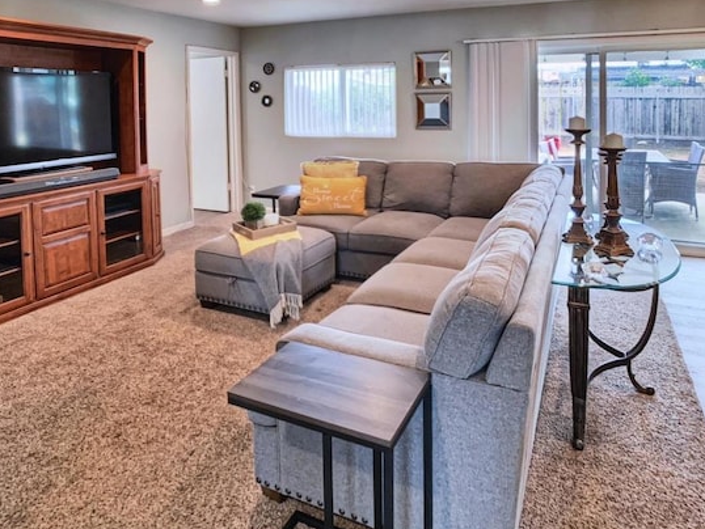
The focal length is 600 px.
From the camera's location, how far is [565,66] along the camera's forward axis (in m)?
5.49

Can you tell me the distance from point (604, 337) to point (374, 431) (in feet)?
8.23

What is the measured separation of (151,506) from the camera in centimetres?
205

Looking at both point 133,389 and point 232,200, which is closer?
point 133,389

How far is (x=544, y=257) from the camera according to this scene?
7.20 feet

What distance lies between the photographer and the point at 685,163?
523 centimetres

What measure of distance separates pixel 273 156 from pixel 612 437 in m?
5.48

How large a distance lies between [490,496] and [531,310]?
1.70ft

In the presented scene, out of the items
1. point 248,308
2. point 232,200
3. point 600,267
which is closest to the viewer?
point 600,267

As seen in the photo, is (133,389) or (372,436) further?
(133,389)

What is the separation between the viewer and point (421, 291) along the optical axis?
2864mm

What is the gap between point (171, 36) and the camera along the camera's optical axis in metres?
6.11

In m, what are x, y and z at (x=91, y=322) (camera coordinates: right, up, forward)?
(-1.64, -0.37, 3.84)

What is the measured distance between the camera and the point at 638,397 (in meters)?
2.72

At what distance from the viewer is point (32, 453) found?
93.6 inches

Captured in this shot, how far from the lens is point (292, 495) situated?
1962 mm

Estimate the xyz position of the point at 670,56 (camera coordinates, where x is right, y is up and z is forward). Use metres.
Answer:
(2.74, 1.79, 5.12)

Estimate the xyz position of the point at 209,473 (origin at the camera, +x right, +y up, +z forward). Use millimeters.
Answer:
(-529, -772, 2232)

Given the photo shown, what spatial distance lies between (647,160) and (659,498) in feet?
13.4

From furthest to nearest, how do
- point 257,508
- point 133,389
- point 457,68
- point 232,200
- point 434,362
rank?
point 232,200 → point 457,68 → point 133,389 → point 257,508 → point 434,362

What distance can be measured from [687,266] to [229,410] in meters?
4.06

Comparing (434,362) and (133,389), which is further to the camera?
(133,389)

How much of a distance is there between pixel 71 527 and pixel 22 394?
1.14m
